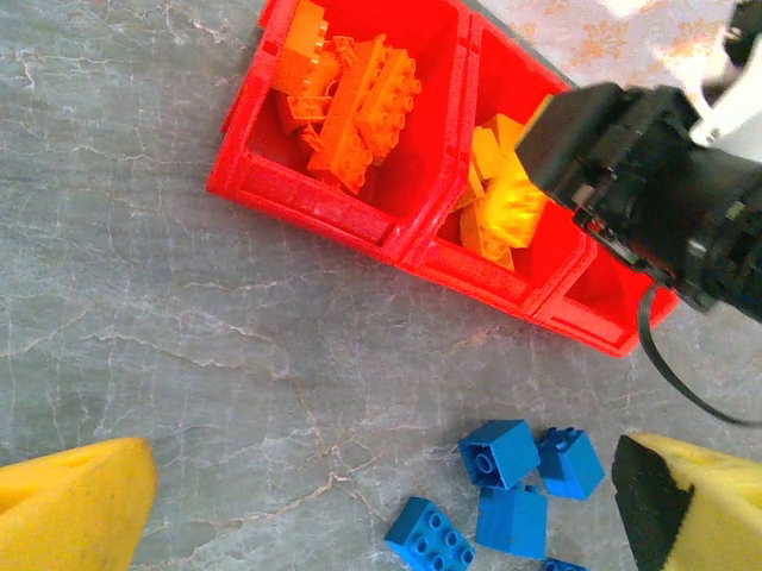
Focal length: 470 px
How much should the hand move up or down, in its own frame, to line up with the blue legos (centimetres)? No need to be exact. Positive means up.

-17

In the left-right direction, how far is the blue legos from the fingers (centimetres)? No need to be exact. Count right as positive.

+9

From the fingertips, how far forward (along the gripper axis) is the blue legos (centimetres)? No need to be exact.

15

